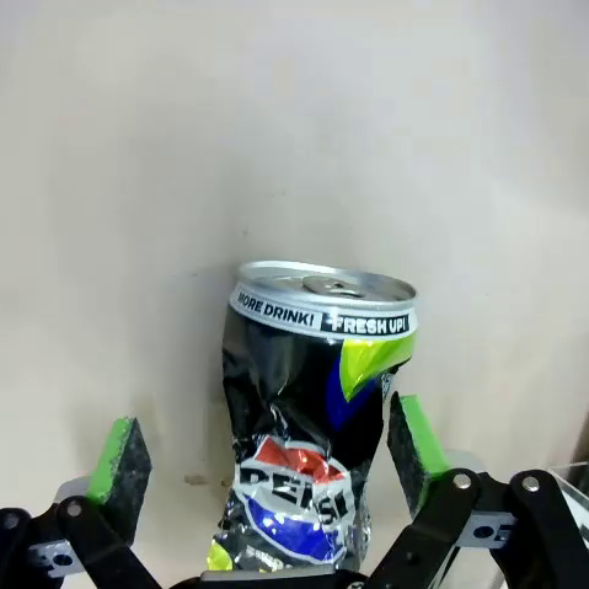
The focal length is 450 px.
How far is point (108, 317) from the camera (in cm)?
16.3
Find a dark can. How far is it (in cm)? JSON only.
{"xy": [316, 406], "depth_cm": 11.1}
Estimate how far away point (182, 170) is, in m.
0.15
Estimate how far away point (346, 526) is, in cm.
12.8
